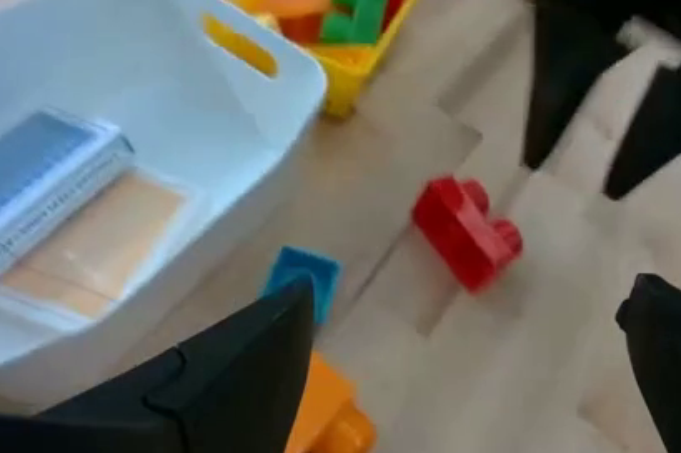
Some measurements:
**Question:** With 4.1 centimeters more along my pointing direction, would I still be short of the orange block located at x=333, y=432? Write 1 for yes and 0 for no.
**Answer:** 1

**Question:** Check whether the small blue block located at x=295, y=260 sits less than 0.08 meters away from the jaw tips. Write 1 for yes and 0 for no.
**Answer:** 0

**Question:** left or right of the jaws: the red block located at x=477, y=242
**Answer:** For the red block located at x=477, y=242, it's right.

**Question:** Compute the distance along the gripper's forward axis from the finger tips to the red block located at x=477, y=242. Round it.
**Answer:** Estimated 17 centimeters.

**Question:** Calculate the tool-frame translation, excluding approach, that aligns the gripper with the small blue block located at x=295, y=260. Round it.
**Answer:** It's 7 centimeters to the left and 7 centimeters down.

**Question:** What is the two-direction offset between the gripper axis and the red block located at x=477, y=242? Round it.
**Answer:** In the end effector's frame, pointing the fingers straight at the red block located at x=477, y=242 calls for a shift of 2 centimeters to the right and 6 centimeters down.

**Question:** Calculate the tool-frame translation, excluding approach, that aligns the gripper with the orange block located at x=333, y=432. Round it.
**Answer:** The sideways and vertical offset from the gripper's axis to the orange block located at x=333, y=432 is 5 centimeters to the left and 11 centimeters down.

